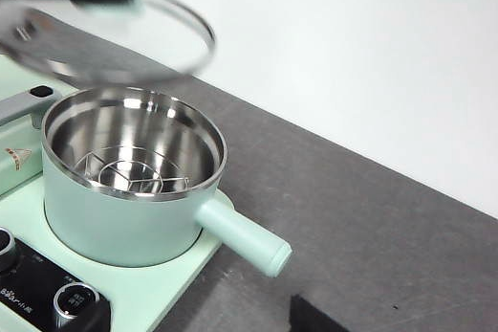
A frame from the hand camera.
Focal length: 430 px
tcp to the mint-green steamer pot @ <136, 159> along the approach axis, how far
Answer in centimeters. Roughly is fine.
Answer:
The mint-green steamer pot @ <136, 159> is 31 centimeters ahead.
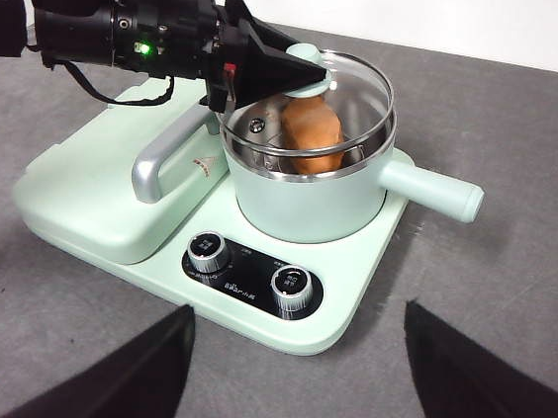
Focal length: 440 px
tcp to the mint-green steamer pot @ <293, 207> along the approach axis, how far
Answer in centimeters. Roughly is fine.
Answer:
The mint-green steamer pot @ <293, 207> is 24 centimeters ahead.
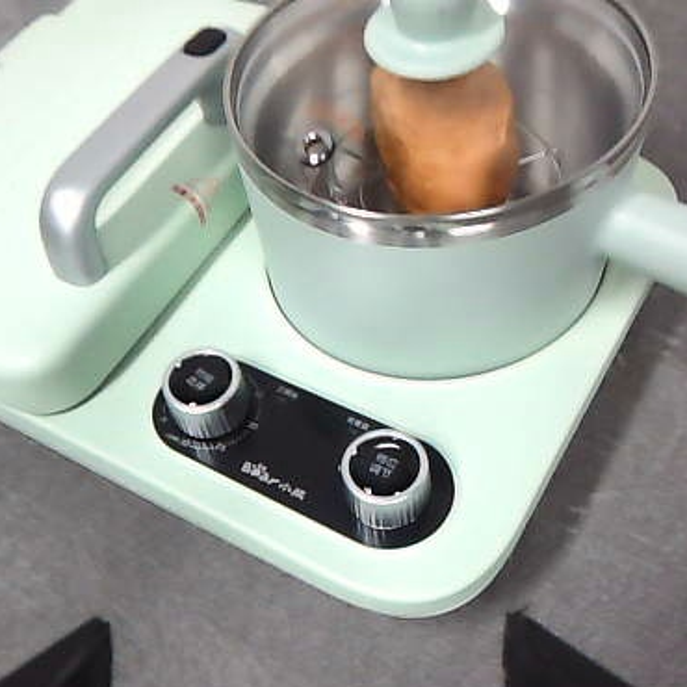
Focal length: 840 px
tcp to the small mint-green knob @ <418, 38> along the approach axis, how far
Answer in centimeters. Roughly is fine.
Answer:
The small mint-green knob @ <418, 38> is 21 centimeters ahead.
